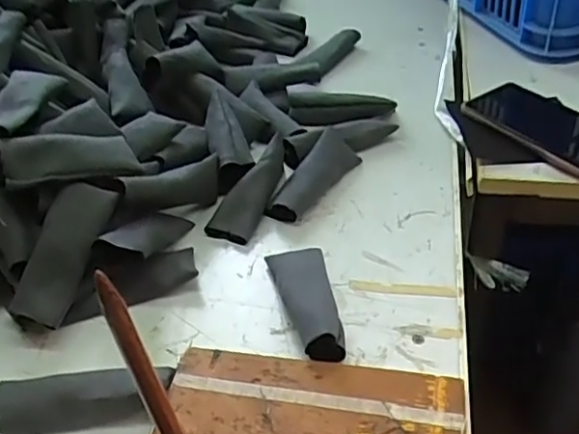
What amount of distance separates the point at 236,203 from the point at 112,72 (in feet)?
0.728

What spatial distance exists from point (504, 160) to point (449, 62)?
182 millimetres

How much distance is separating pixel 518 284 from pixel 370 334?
0.798 feet

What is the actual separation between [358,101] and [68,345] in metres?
0.348

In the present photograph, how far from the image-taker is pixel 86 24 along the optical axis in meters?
0.687

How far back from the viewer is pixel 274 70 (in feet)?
2.158

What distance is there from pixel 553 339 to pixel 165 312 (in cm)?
63.2

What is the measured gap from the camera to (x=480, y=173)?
1.757ft

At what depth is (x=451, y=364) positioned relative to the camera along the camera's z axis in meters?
0.392

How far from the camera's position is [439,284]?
1.464 ft

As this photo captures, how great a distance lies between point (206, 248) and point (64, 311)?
0.123m

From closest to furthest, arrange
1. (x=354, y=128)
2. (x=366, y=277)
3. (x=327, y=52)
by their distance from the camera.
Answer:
1. (x=366, y=277)
2. (x=354, y=128)
3. (x=327, y=52)

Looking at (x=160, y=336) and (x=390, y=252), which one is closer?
(x=160, y=336)

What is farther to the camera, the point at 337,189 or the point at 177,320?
the point at 337,189

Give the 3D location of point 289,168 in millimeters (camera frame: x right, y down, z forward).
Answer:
(0, -45, 559)

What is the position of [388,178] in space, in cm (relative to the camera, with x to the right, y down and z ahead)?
(8.9, -3.4, 54.7)

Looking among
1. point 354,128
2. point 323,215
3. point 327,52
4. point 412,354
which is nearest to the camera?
point 412,354

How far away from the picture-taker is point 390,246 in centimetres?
48.1

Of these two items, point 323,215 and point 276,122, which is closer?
point 323,215

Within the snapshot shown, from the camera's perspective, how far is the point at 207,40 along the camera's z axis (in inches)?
27.02

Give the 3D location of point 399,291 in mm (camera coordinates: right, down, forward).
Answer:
(81, 55, 445)

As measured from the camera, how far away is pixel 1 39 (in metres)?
0.534

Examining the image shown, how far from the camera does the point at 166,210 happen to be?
20.71 inches
